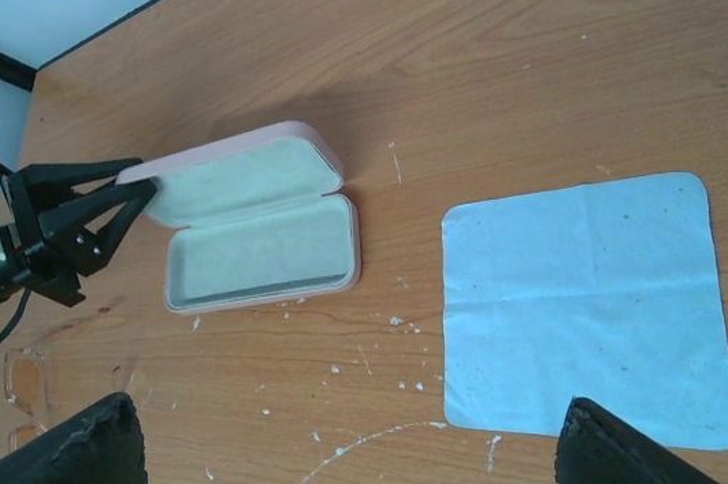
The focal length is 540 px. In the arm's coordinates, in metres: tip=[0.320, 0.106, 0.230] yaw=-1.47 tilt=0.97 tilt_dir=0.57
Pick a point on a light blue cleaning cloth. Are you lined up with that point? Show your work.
Light blue cleaning cloth: pixel (582, 291)
Going straight down, the gripper lands at: (597, 420)
Offset right in the picture ≈ 0.003 m
Offset up in the picture ≈ 0.066 m
Picture right, in the arm's axes = (cos(yaw), sin(yaw)) = (cos(-1.47), sin(-1.47)) = (0.101, -0.995)
Picture up, in the arm's axes = (-sin(yaw), cos(yaw)) = (0.995, 0.101)
Move = offset right × picture right + offset up × picture up = 0.003 × (0.101, -0.995) + 0.066 × (0.995, 0.101) = (0.066, 0.004) m
Goal = tip + move = (0.320, 0.106) + (0.066, 0.004) = (0.386, 0.110) m
Distance to move = √(0.066² + 0.004²) = 0.066 m
Lined up (within 0.02 m)? 0.066 ≥ 0.02, so no
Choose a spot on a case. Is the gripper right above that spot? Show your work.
Case: pixel (268, 235)
Going straight down, the gripper lands at: (597, 420)
Offset right in the picture ≈ -0.219 m
Offset up in the picture ≈ 0.141 m
Picture right, in the arm's axes = (cos(yaw), sin(yaw)) = (cos(-1.47), sin(-1.47)) = (0.101, -0.995)
Picture up, in the arm's axes = (-sin(yaw), cos(yaw)) = (0.995, 0.101)
Move = offset right × picture right + offset up × picture up = -0.219 × (0.101, -0.995) + 0.141 × (0.995, 0.101) = (0.118, 0.232) m
Goal = tip + move = (0.320, 0.106) + (0.118, 0.232) = (0.438, 0.338) m
Distance to move = √(0.118² + 0.232²) = 0.260 m
Lined up (within 0.02 m)? 0.260 ≥ 0.02, so no
